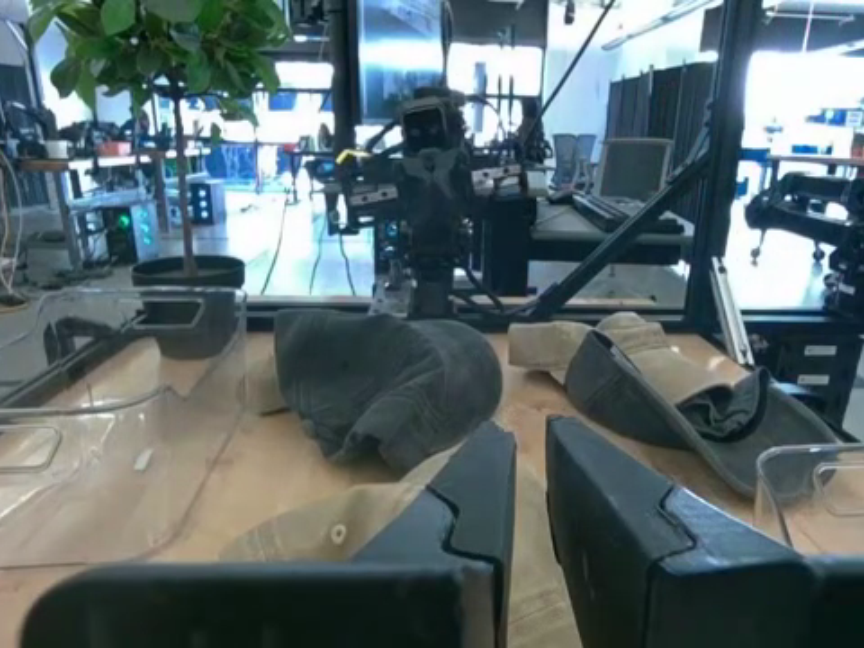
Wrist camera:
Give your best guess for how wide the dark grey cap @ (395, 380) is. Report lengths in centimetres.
11.3
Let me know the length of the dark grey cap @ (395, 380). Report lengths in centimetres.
18.3
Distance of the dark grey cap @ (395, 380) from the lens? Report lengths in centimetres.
45.1
